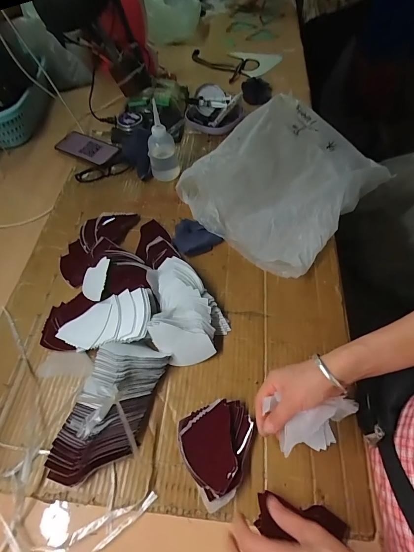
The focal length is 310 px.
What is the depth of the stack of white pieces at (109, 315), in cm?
51.6
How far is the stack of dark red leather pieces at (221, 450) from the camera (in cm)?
42.6
